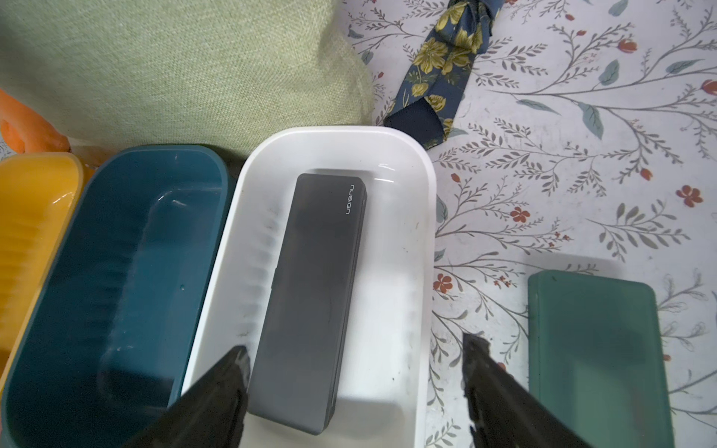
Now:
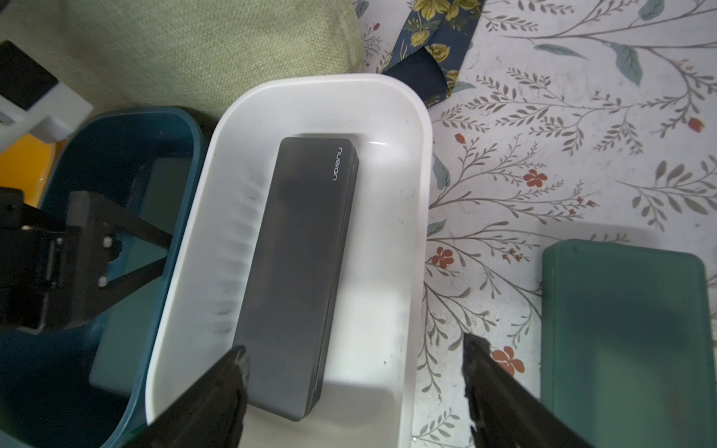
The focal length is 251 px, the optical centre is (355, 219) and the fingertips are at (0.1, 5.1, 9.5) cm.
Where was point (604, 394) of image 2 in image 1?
[581, 402]
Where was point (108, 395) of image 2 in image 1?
[126, 416]
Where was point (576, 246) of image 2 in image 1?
[554, 276]
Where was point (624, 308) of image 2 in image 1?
[594, 328]
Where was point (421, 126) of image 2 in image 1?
[425, 171]
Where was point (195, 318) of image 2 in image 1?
[221, 339]
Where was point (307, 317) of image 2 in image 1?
[323, 336]
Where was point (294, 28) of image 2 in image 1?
[319, 89]
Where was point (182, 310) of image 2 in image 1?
[211, 330]
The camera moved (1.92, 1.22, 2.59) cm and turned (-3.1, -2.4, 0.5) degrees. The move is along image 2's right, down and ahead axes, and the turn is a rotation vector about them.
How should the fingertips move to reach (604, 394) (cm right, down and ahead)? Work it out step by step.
Same point in image 1: (581, 402)
Lens distortion: small, but non-square pixels can throw off triangulation
Estimated depth ≈ 14.2 cm
Right of the camera ≈ 14.1 cm
Down from the camera ≈ 9.3 cm
Offset = (right, down, depth) - fingertips = (14.1, 9.3, 14.2) - (0.1, 5.1, 9.5) = (14.0, 4.2, 4.7) cm
Between the fingers? no
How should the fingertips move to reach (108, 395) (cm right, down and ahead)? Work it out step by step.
Same point in image 1: (126, 416)
Lens distortion: small
With the camera's turn undone = (126, 416) rotated by (3.1, 2.4, -0.5) degrees = (154, 390)
Parallax in x = 154 - 108 = 46 px
Pixels from centre = 154 - 355 = -201 px
Depth = (focal length · move right - pixels from centre · move ahead) / parallax = (251 · 1.92 - (-201) · 2.59) / 46 = (481.92 - (-520.59)) / 46 = 1002.51 / 46 = 21.8 cm
Right of the camera ≈ -21.5 cm
Down from the camera ≈ 14.4 cm
Offset = (right, down, depth) - fingertips = (-21.5, 14.4, 21.8) - (0.1, 5.1, 9.5) = (-21.6, 9.3, 12.3) cm
Between the fingers? no
